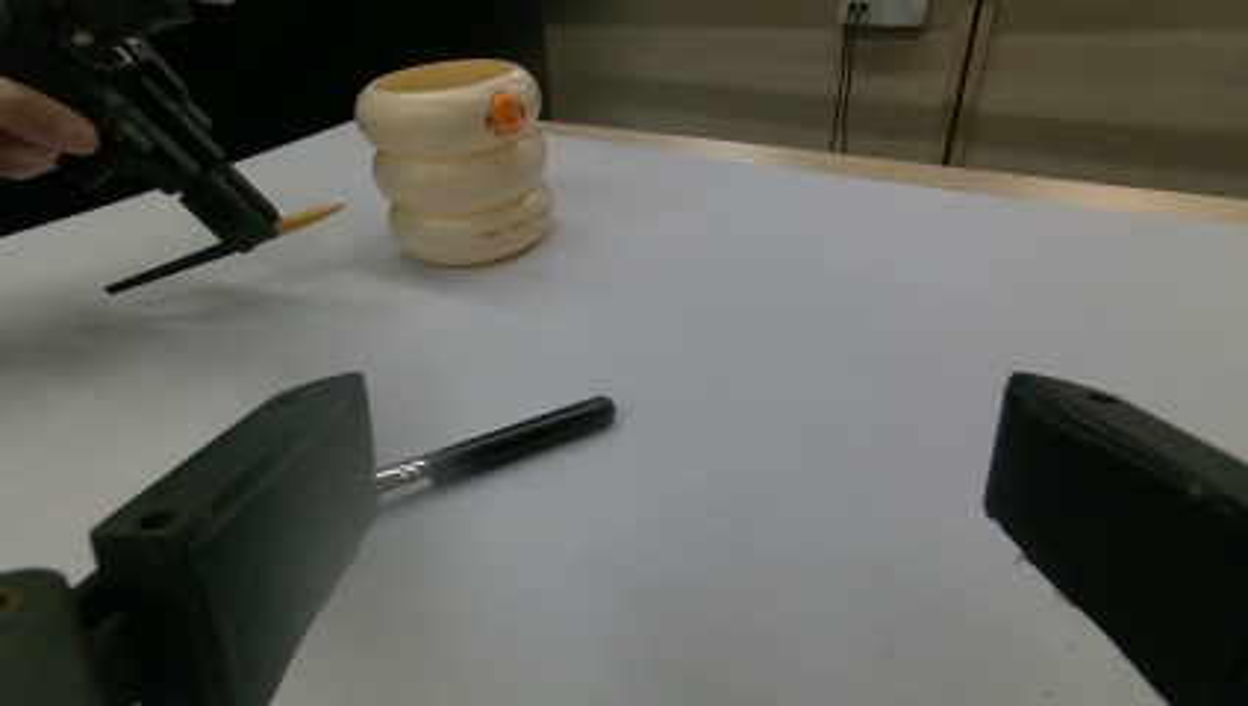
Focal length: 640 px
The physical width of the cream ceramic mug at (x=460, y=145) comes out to 10 cm.
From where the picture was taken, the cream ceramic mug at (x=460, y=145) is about 33 cm away.
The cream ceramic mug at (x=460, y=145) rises 10 cm from the table.
